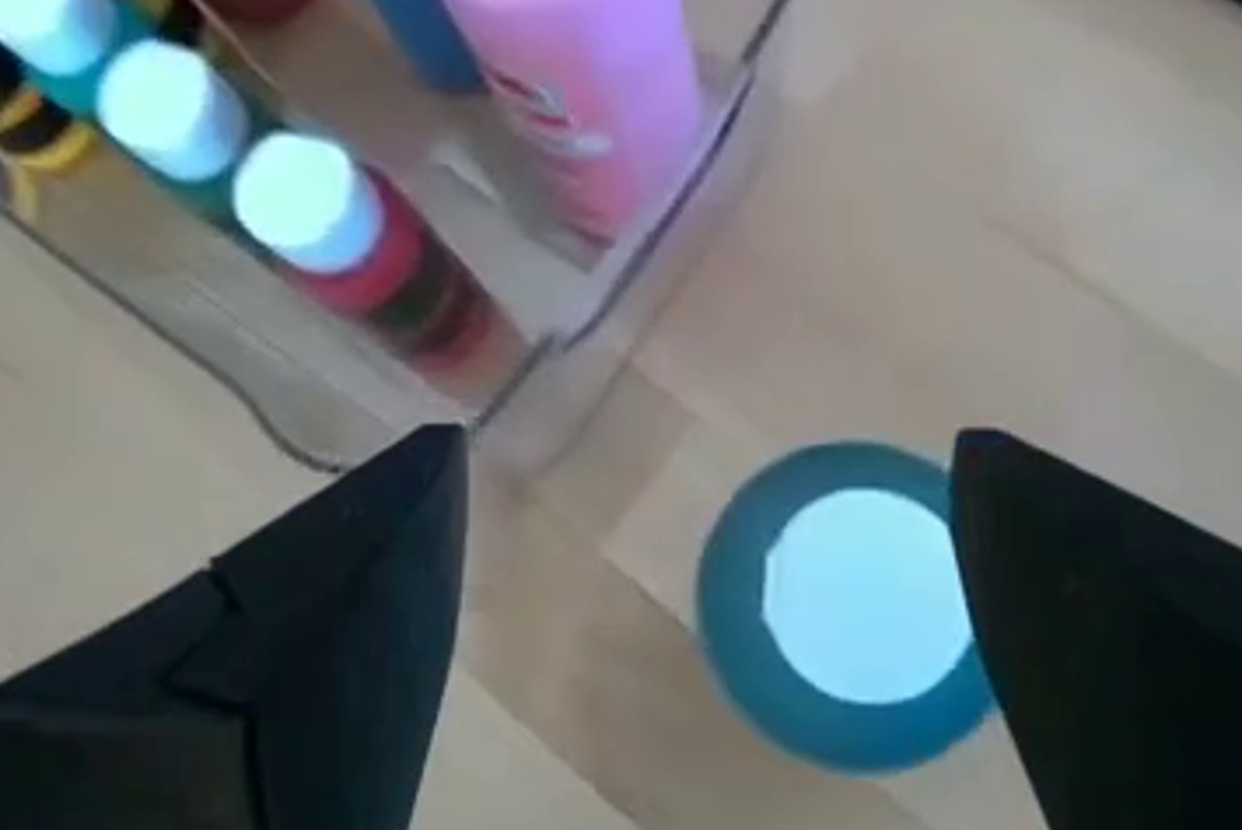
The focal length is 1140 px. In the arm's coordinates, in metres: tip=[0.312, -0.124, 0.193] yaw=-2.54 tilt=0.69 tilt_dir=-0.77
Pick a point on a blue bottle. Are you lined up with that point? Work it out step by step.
Blue bottle: at (858, 607)
Spot straight below the gripper: (752, 536)
Gap right in the image ~ 0.014 m
Gap up in the image ~ -0.010 m
Image right, in the arm's axes = (cos(yaw), sin(yaw)) = (cos(-2.54), sin(-2.54)) = (-0.824, -0.566)
Image up, in the arm's axes = (-sin(yaw), cos(yaw)) = (0.566, -0.824)
Move = gap right * image right + gap up * image up = 0.014 * (-0.824, -0.566) + (-0.010) * (0.566, -0.824) = (-0.017, 0.000) m
New position = tip + move = (0.312, -0.124) + (-0.017, 0.000) = (0.295, -0.124) m
Length of the move = sqrt((-0.017)**2 + 0.000**2) = 0.017 m
Lined up (within 0.02 m)? 0.017 < 0.02, so yes
